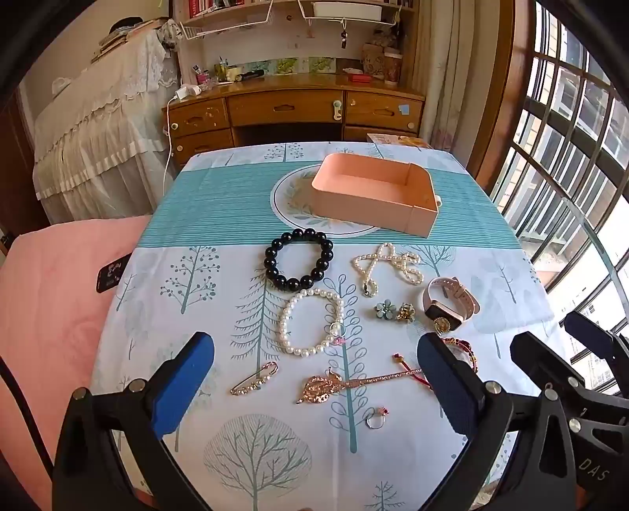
- camera to the spot at (223,448) distance pls
In inches, please. A rough figure will do. Number only.
= 6
- What is the depth value of the spot at (241,105)? In inches, please. A rough figure will do. Number only.
= 33
- Measure the straight-line distance from the spot at (367,352) to the spot at (329,276). In inches, please. A rough figure will do. Number only.
= 4
- Need to know the nearer one: the spot at (367,352) or the spot at (259,253).
= spot at (367,352)
- Need depth of the spot at (329,276) from the camera. In inches, please. A rough figure will do. Number only.
= 11
- Is the gap between the camera and the spot at (346,287) smaller than 20 inches? (yes/no)
= yes
- Please report the distance between the lens and the spot at (436,303). In inches, please. A rough figure will do. Number only.
= 9
